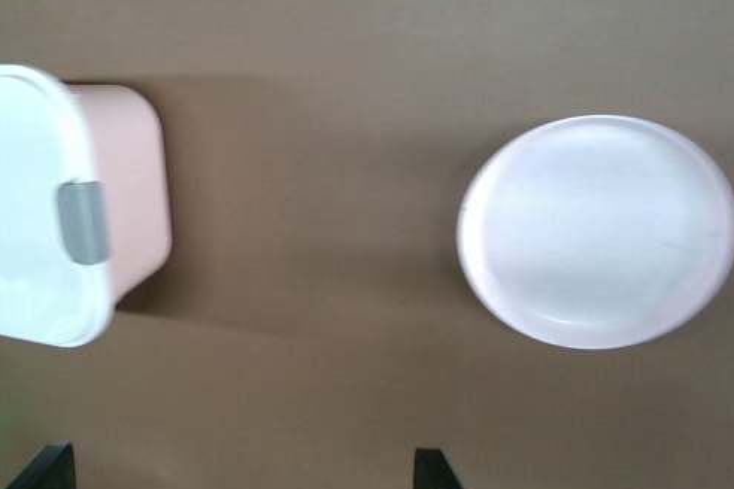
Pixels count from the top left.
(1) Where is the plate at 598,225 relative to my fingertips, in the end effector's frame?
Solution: 25.3 centimetres to the right, then 4.7 centimetres up, then 28.5 centimetres forward
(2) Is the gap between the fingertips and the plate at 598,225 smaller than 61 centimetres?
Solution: Yes
